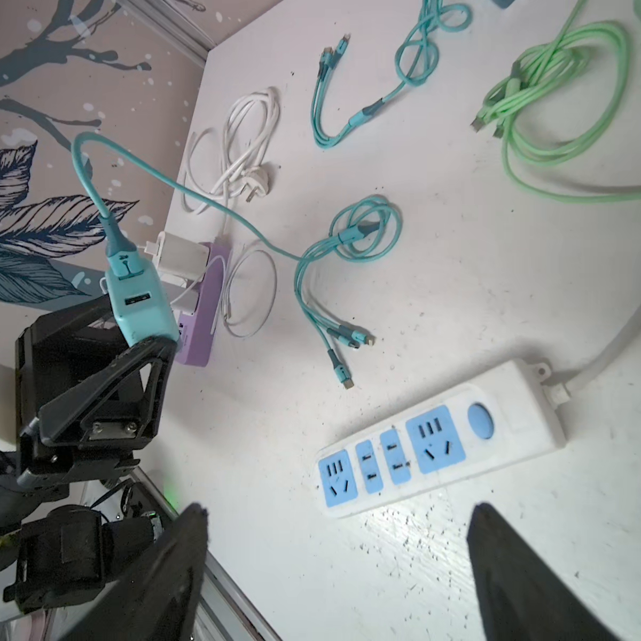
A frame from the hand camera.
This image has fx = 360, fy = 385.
When the power strip is dragged toward the photo's centre, which side of it leads, left or right?
Answer: Left
If the robot shifts sideways to the camera's left, does it go away from or toward the power strip?
Answer: Away from
